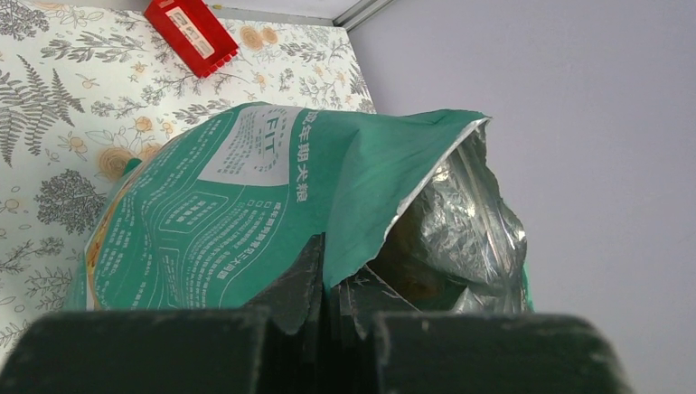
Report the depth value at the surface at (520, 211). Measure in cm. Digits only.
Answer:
69.3
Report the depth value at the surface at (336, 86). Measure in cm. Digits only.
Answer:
71.1
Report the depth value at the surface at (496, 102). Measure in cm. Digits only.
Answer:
66.7
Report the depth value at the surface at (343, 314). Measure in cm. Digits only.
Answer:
7.6
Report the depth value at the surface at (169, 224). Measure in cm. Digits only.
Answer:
17.8
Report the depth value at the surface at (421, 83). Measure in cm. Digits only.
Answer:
73.8
